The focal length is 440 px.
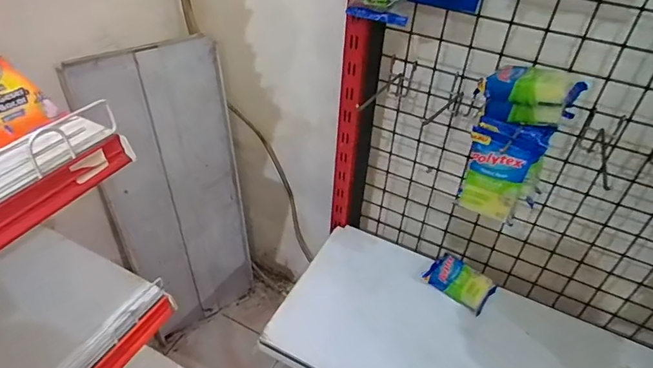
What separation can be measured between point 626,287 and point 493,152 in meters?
0.428

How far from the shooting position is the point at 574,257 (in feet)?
2.755

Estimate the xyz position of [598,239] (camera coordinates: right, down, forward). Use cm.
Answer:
(52.1, 10.6, 84.6)

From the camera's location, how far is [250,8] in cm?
96.3

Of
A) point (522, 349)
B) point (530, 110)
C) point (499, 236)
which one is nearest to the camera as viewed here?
point (530, 110)

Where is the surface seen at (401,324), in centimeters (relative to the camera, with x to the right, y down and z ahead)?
(14.2, 26.7, 83.9)

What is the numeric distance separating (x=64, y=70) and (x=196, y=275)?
2.109 ft

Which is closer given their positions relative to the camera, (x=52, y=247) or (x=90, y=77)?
(x=52, y=247)

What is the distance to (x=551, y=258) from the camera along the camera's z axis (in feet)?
2.748

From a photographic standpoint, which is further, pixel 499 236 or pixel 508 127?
pixel 499 236

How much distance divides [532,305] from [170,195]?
2.807 feet

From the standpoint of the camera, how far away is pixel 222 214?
3.971 feet

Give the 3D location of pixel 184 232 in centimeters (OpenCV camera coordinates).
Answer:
(-37.5, 12.7, 116.9)

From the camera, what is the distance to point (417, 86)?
0.881m

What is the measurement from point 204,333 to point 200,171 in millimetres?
532

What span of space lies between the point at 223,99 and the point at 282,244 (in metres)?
0.538

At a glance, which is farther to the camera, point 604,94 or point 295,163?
point 295,163

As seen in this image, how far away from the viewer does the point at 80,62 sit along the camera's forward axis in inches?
32.78

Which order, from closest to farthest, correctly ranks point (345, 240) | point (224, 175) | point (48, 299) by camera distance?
1. point (48, 299)
2. point (345, 240)
3. point (224, 175)

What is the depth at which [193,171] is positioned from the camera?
110.2 cm

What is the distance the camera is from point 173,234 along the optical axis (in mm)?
1152

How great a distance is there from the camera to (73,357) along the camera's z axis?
58.7 centimetres

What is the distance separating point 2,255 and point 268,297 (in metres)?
0.836
